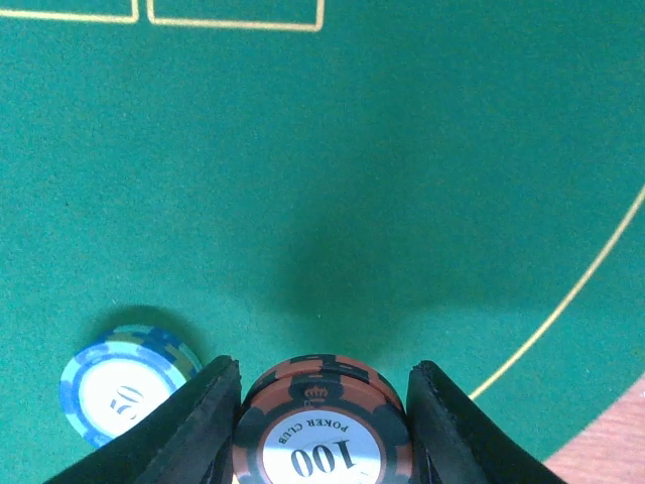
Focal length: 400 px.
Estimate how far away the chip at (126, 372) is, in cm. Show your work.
Real size ≈ 4.0 cm
Endpoints: (68, 418), (174, 335)
Size in the image = √((174 - 68)² + (418 - 335)²) = 135 px
Distance from the camera = focal length × real size / size in the image = 400 × 4.0 / 135 = 11.9 cm
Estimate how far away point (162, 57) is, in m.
0.10
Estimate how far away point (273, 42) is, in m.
0.10
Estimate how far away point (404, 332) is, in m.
0.12
